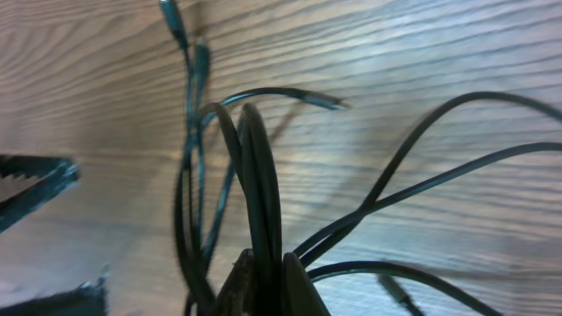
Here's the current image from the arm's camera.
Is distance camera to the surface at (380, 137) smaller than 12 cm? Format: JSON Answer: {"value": false}
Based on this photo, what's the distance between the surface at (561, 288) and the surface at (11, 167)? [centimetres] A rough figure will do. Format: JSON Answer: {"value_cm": 33}
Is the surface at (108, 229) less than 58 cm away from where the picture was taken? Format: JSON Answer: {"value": true}
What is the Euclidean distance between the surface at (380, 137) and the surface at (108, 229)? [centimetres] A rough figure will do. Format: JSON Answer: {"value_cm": 28}
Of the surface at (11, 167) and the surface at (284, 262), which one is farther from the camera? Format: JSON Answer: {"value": "surface at (11, 167)"}
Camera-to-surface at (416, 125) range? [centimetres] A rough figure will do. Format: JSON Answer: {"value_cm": 22}
